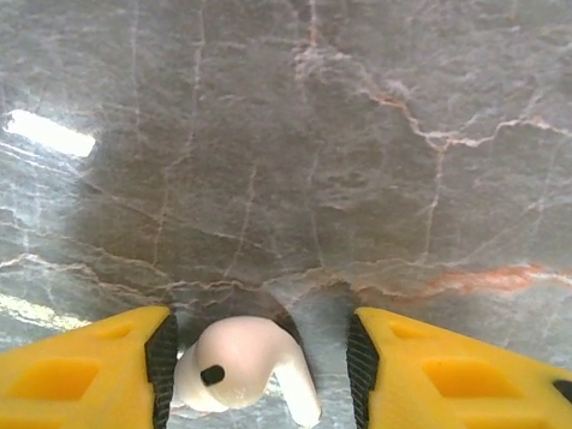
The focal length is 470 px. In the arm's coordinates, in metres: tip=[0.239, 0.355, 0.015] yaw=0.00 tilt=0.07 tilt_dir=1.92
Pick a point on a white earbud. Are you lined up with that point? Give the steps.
White earbud: pixel (225, 371)
Where the gripper would land: (262, 329)
Gap right in the image ≈ -0.006 m
Gap up in the image ≈ 0.003 m
Image right, in the arm's axes = (cos(yaw), sin(yaw)) = (cos(0.00), sin(0.00)) = (1.000, 0.000)
Image up, in the arm's axes = (-sin(yaw), cos(yaw)) = (0.000, 1.000)
Move = gap right × image right + gap up × image up = -0.006 × (1.000, 0.000) + 0.003 × (0.000, 1.000) = (-0.006, 0.003) m
New position = tip + move = (0.239, 0.355) + (-0.006, 0.003) = (0.233, 0.358) m
Distance to move = √((-0.006)² + 0.003²) = 0.007 m
Lined up (within 0.02 m)? 0.007 < 0.02, so yes
